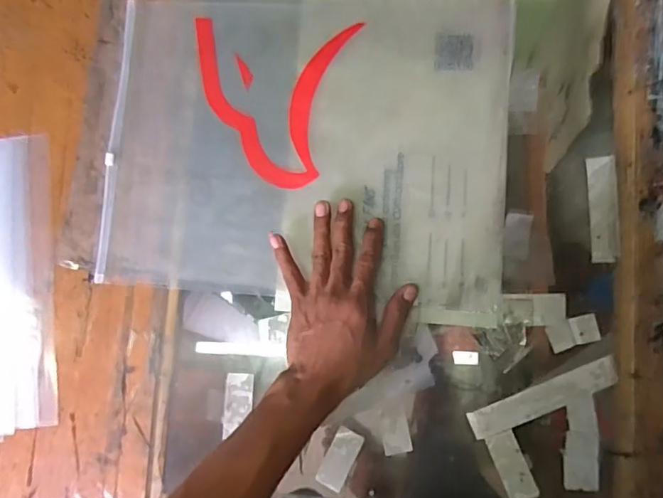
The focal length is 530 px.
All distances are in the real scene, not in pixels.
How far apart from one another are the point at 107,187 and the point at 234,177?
0.441 ft

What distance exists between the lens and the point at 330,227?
49.9 centimetres

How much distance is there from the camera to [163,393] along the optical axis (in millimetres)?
520

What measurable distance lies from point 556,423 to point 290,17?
0.473 m

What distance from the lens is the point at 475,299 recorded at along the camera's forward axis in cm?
48.9

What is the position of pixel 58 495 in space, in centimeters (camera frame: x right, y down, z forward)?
(-26.3, 23.8, 51.3)

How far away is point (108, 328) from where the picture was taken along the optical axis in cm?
53.2

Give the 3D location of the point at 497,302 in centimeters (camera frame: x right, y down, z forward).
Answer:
(15.5, 4.9, 48.3)

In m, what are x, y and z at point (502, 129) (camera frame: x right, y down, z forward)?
(0.163, -0.114, 0.499)

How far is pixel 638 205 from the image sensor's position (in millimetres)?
480

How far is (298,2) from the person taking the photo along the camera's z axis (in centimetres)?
54.4

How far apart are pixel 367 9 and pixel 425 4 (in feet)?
0.190

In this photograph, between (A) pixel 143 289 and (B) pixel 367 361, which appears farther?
(A) pixel 143 289

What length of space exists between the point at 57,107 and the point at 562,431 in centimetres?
59.4

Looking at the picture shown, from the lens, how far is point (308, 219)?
20.50 inches

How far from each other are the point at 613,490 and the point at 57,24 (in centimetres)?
71.5

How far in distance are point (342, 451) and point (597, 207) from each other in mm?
332

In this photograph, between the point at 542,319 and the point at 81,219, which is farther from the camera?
the point at 81,219

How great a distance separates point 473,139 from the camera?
49.9 centimetres

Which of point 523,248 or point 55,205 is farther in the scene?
point 55,205

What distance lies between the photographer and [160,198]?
0.537 m
